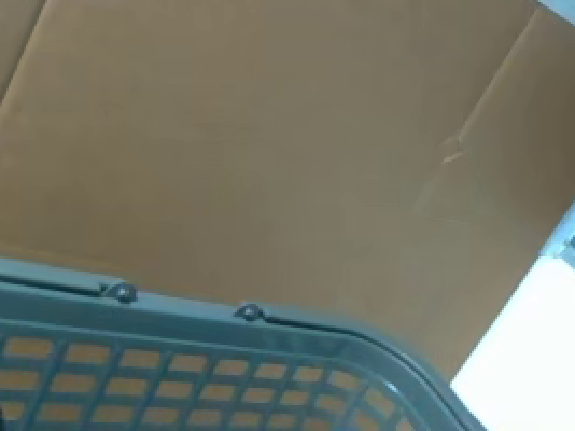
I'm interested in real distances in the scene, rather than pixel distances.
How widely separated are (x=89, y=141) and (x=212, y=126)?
0.288 ft

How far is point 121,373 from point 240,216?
170 millimetres

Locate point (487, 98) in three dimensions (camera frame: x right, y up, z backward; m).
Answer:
(0.183, 0.107, -0.623)

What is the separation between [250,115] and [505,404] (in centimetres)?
49.3

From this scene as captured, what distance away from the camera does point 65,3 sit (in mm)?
427

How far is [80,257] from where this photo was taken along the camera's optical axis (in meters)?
0.527

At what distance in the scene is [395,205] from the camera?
646mm

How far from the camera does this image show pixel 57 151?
474mm

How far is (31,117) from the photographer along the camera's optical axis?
45.5 centimetres

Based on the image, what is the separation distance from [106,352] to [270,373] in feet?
0.421

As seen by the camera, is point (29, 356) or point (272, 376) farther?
point (272, 376)

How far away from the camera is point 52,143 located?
1.545 feet

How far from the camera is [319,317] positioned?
53.6 centimetres

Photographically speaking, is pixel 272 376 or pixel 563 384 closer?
pixel 272 376

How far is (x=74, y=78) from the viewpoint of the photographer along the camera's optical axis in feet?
1.488

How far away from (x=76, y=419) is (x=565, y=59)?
0.517 metres

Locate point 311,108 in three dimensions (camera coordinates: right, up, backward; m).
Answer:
(0.019, 0.084, -0.546)

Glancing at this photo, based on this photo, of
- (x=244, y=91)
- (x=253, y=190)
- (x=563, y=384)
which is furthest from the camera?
(x=563, y=384)

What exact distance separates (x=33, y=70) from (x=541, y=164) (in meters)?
0.499

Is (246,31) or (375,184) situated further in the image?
(375,184)

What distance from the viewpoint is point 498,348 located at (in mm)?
825

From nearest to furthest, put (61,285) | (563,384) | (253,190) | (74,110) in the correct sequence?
(61,285) < (74,110) < (253,190) < (563,384)

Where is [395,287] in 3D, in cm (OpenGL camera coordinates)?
(11.0, -7.3, -70.7)
